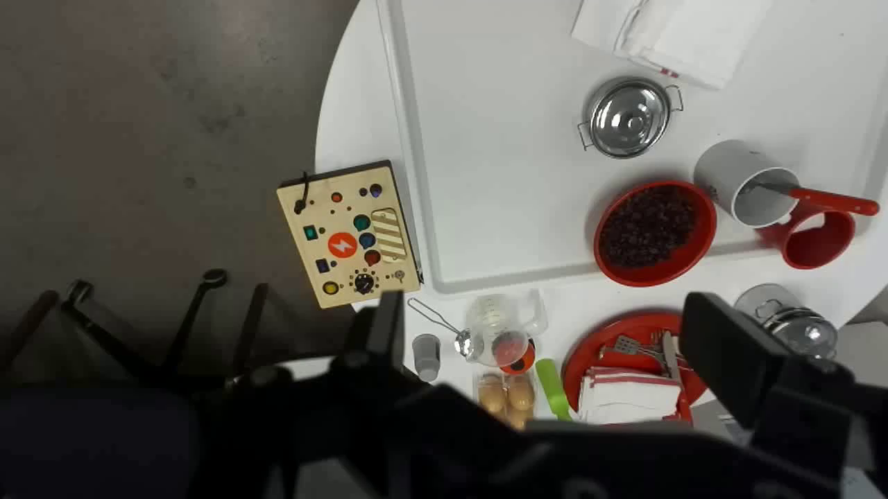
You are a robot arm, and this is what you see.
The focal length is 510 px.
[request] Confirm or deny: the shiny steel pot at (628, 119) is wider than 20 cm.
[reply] nope
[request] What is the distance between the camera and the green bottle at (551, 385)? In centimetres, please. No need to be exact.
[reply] about 82 cm
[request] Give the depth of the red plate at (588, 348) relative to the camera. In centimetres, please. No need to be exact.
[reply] about 82 cm
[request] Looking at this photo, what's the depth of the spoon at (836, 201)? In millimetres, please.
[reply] about 570 mm
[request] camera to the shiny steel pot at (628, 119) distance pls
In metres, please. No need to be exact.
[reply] about 0.62 m
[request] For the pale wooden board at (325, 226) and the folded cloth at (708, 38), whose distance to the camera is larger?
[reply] the pale wooden board
